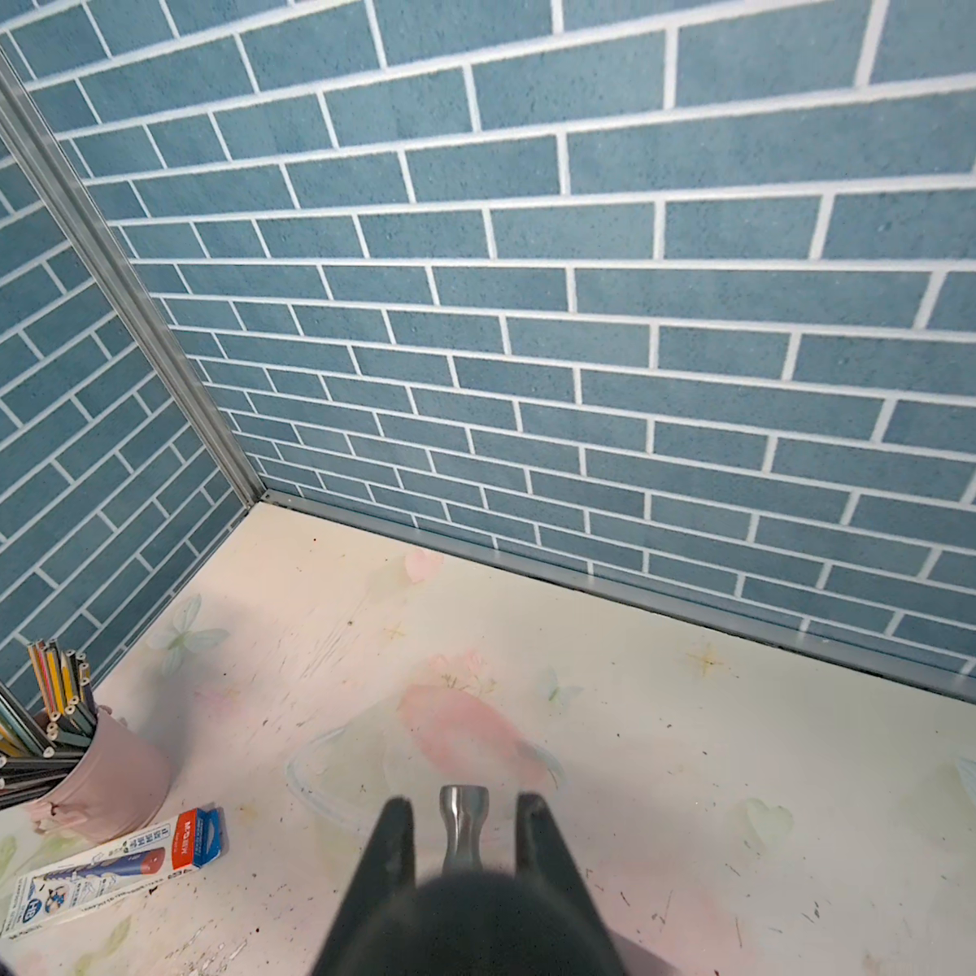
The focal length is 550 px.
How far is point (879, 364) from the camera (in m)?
0.36
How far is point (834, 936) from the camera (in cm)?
38.8
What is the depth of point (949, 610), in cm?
45.7
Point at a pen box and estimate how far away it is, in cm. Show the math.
Location: (176, 845)
Edge pixels: (7, 912), (221, 829)
Span in pixels = √((221 − 7)² + (912 − 829)²) = 230 px
Actual span ≈ 20.6 cm
Depth = focal length × actual span ÷ span in pixels = 550 × 20.6 ÷ 230 = 49.3 cm
